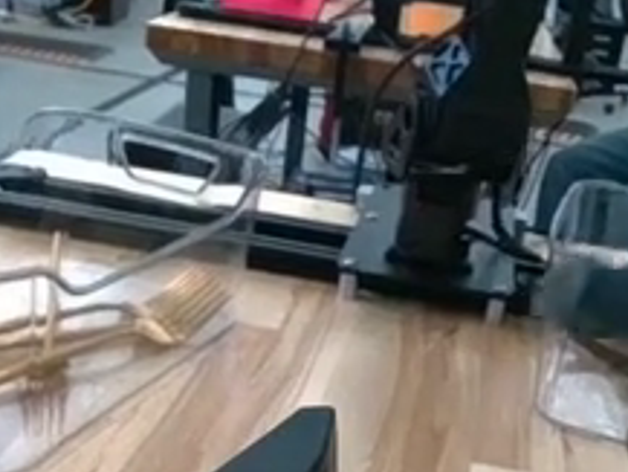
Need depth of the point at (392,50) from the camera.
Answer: Roughly 167.0 centimeters.
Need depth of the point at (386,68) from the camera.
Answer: Roughly 162.7 centimeters.
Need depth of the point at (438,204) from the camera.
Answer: Roughly 67.3 centimeters.
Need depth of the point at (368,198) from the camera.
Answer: Roughly 80.0 centimeters.
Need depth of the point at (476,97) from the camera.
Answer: Roughly 61.6 centimeters.
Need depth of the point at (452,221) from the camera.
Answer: Roughly 67.7 centimeters.
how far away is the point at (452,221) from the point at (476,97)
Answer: They're about 10.1 centimeters apart.
